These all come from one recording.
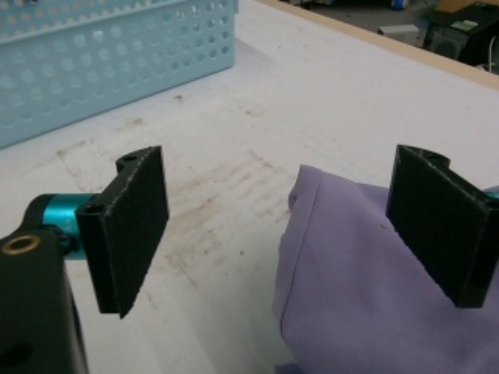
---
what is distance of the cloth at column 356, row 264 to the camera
13 centimeters

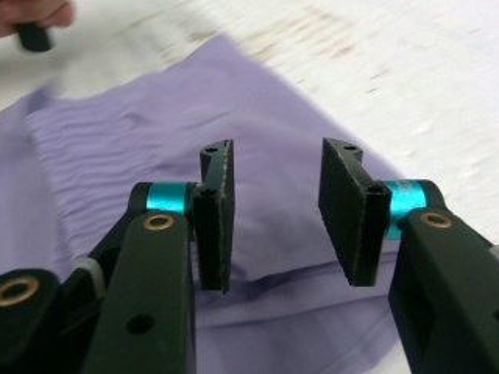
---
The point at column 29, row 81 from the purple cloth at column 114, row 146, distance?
16 centimeters

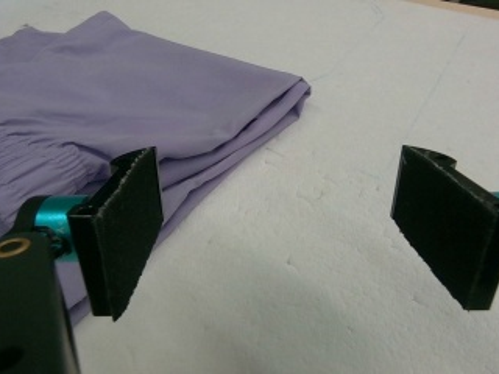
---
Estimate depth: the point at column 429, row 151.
10 centimeters

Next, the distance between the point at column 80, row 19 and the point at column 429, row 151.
37 centimeters

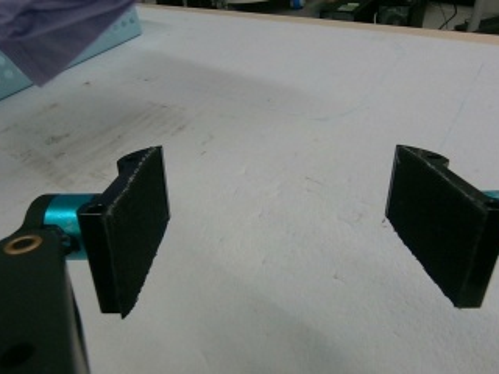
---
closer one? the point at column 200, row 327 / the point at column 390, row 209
The point at column 390, row 209

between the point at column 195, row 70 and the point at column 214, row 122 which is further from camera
The point at column 195, row 70

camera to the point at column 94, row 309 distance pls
17 centimeters

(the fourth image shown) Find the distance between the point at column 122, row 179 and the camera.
9 centimeters

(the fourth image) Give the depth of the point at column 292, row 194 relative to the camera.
22 centimeters

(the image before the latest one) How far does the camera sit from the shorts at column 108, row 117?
21 centimeters

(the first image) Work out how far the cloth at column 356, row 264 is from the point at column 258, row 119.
19 centimeters

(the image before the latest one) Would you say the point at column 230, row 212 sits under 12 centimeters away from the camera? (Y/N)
N

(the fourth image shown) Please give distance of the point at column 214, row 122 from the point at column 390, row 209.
20 centimeters

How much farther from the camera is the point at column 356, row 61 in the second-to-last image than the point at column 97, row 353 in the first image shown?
10 centimeters

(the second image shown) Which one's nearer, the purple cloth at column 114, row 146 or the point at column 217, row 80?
The purple cloth at column 114, row 146

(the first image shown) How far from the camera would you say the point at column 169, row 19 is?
30 centimeters

